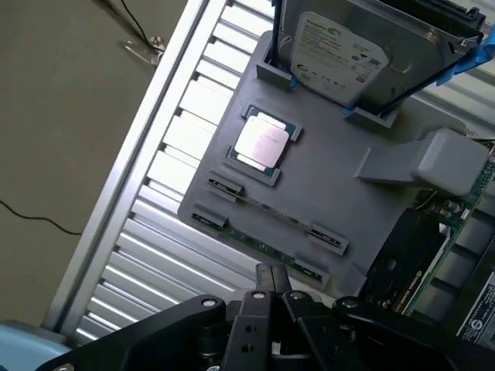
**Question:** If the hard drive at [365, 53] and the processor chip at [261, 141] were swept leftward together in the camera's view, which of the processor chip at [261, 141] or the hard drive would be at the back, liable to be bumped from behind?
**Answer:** The hard drive

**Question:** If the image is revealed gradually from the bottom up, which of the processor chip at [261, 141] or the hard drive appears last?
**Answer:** The hard drive

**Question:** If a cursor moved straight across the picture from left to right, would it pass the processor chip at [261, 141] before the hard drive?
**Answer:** Yes

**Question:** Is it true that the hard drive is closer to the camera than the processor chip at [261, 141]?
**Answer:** Yes

